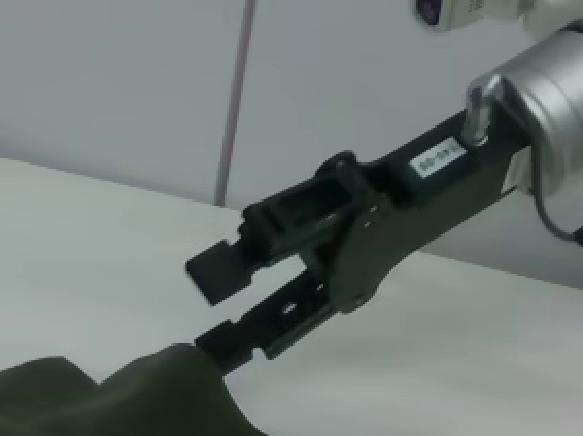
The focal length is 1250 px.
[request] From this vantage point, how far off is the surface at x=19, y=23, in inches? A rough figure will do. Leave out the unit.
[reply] 34
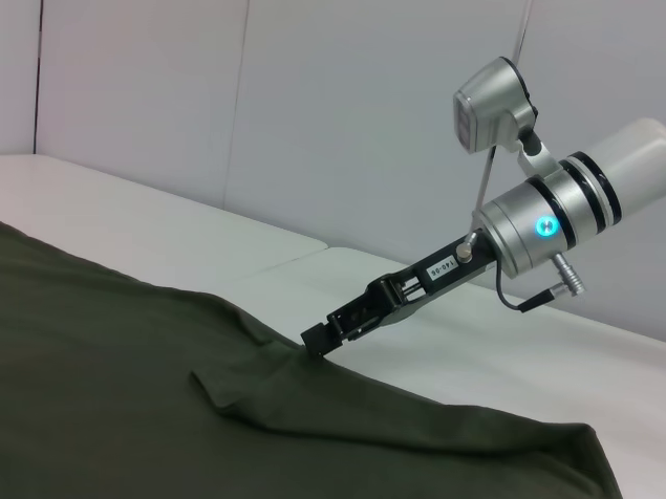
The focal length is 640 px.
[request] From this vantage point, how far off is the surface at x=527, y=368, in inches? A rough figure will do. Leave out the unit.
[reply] 23
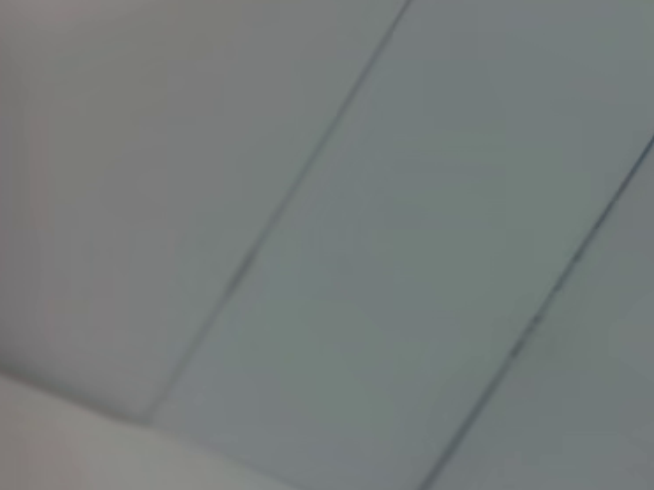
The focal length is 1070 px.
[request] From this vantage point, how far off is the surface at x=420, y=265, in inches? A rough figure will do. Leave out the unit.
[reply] 45
